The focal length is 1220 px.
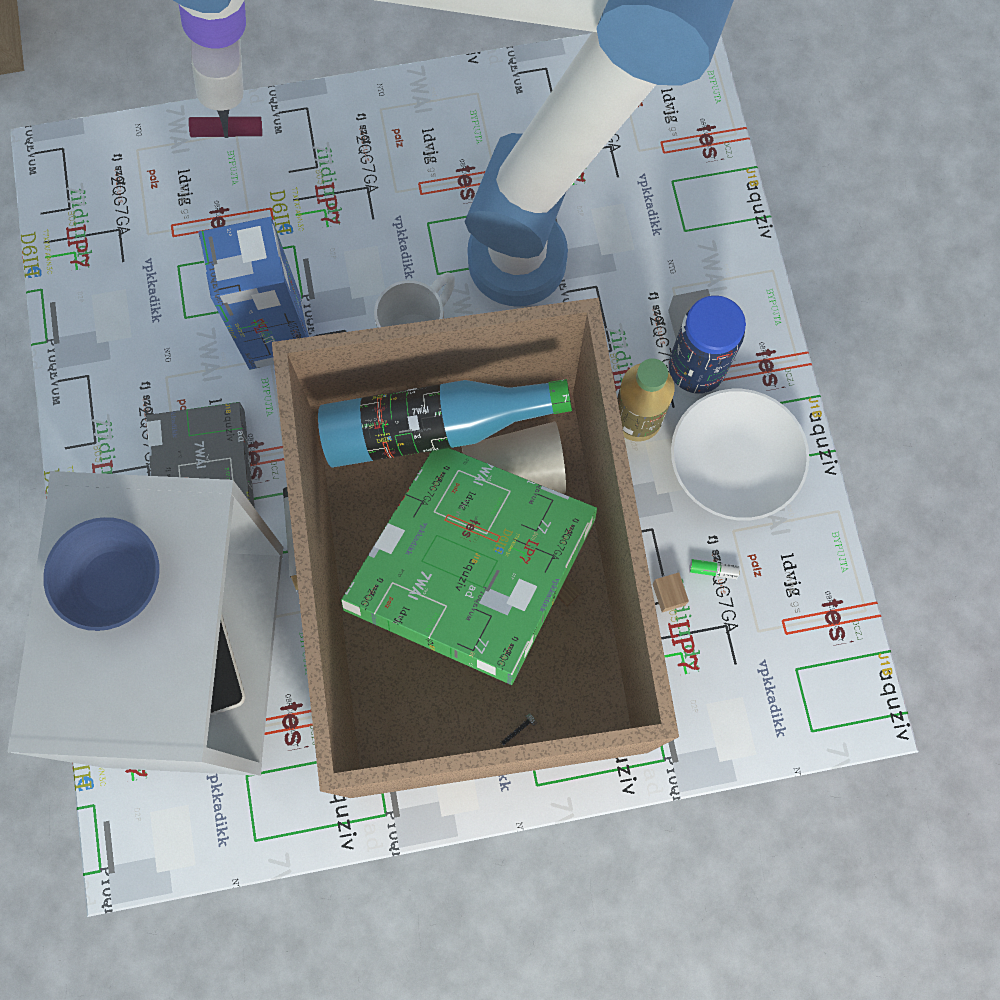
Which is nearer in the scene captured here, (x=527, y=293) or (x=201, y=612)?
(x=201, y=612)

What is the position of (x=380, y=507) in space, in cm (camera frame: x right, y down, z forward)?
(-12.6, 0.8, 129.1)

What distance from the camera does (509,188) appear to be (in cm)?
116.5

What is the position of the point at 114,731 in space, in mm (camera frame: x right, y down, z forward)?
(-310, 186, 983)

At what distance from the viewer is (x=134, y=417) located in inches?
51.94

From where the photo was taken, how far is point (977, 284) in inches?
83.53

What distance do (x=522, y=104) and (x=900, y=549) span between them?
1010 millimetres

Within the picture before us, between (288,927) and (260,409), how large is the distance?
0.909 meters

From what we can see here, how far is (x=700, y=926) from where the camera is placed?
184.5cm

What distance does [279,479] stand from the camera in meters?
1.301

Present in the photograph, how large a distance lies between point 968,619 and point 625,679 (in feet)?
3.211

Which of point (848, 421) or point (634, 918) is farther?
point (848, 421)

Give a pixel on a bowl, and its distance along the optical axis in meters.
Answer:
(740,454), 1.306 meters

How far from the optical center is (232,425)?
4.225 feet

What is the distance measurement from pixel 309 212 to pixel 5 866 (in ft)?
3.746

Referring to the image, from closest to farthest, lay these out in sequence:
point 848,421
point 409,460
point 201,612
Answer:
point 201,612, point 409,460, point 848,421

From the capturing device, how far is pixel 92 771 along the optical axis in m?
1.222

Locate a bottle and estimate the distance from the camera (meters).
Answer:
[645,399], 1.211 meters

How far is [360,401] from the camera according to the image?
113.3cm
